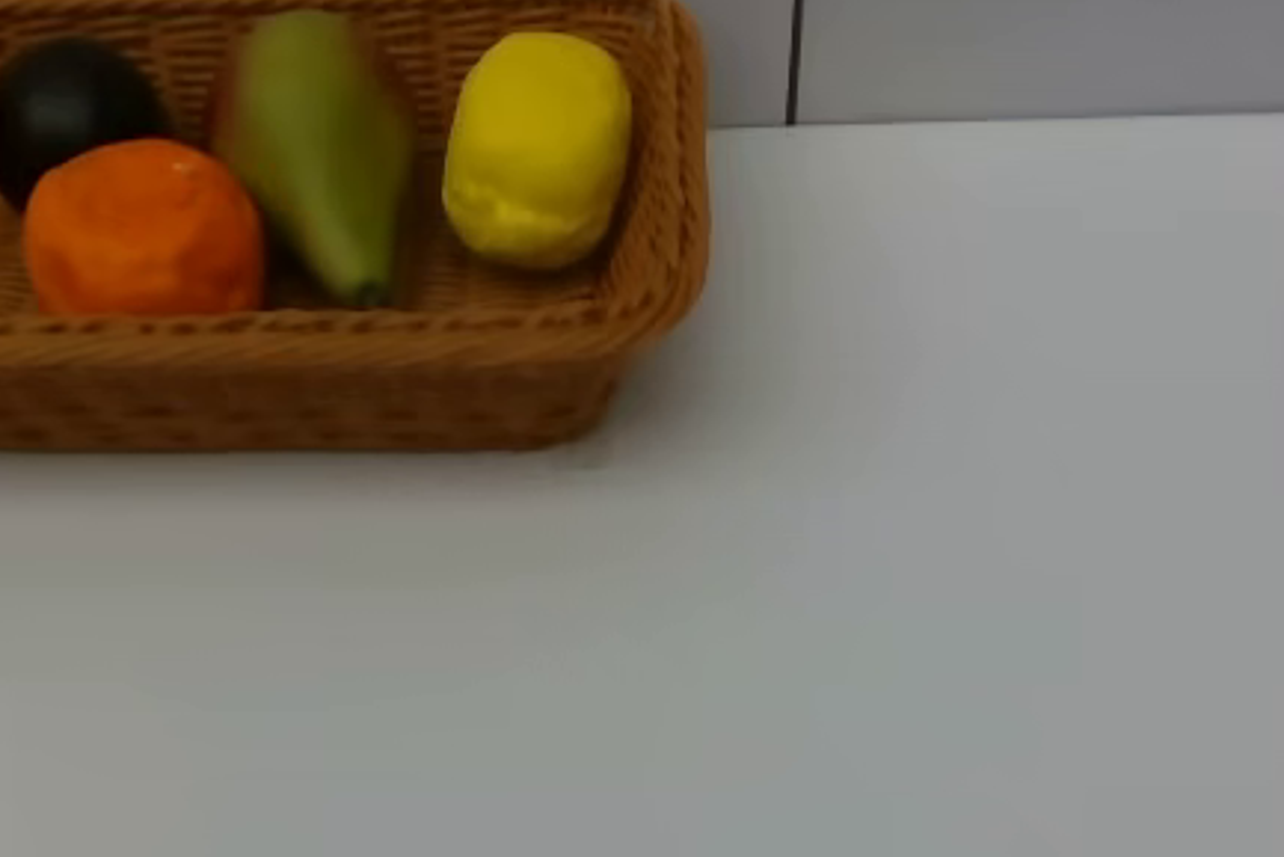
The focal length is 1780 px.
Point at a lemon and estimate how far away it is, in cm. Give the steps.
Pixel: (544, 120)
Edges: (514, 261), (563, 35)
Size in pixels = √((563 - 514)² + (261 - 35)²) = 231 px
Real size ≈ 7.5 cm
Depth = focal length · real size / size in pixels = 1780 · 7.5 / 231 = 57.8 cm
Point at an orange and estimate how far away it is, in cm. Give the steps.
Pixel: (140, 229)
Edges: (25, 226), (259, 226)
Size in pixels = 259 - 25 = 234 px
Real size ≈ 7.1 cm
Depth = focal length · real size / size in pixels = 1780 · 7.1 / 234 = 54.0 cm
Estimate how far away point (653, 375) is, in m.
0.578
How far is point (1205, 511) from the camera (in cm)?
52.3
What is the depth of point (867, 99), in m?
0.657
